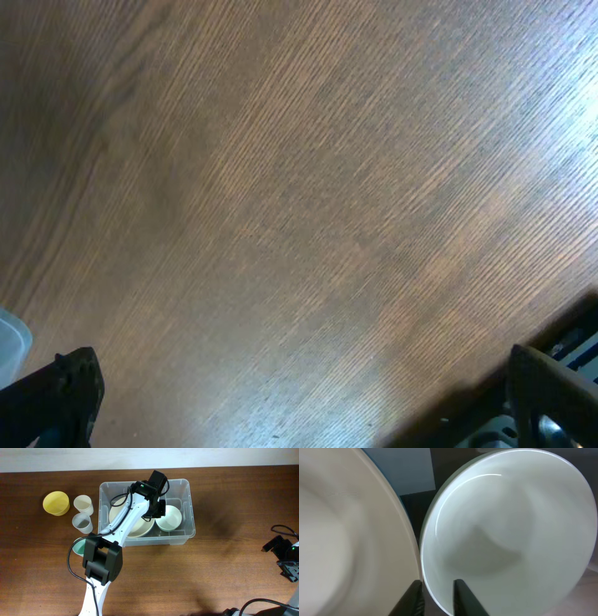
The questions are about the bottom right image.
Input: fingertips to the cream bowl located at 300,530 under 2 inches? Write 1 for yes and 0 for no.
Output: 0
